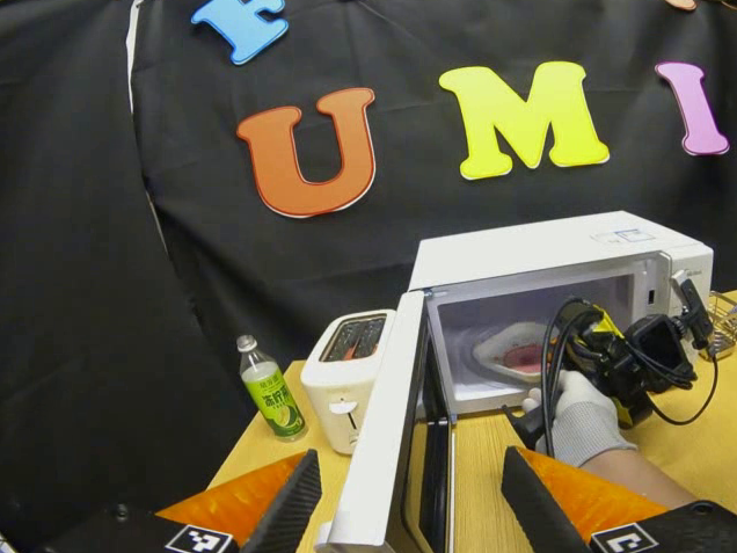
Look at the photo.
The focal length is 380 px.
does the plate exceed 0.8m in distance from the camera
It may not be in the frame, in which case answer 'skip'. Nope.
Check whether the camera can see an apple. Nope.
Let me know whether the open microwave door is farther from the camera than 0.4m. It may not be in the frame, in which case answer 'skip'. Nope.
